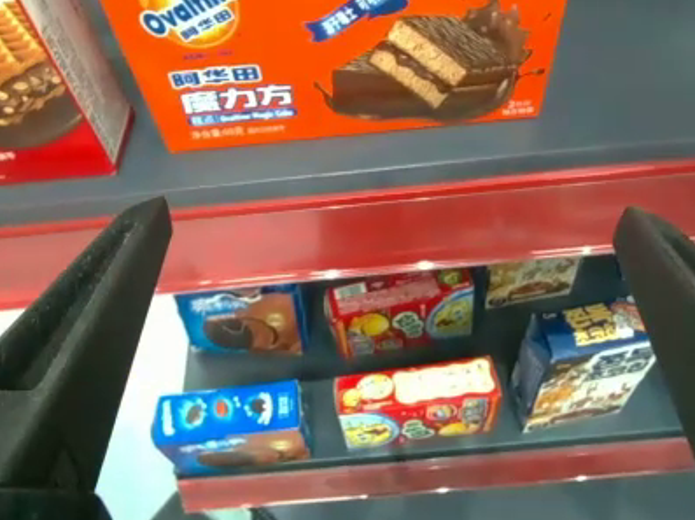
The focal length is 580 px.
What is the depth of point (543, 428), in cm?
57.1
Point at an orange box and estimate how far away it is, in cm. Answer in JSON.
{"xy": [301, 37], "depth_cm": 22.5}
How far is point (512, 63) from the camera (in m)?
0.242
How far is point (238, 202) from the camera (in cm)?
26.0
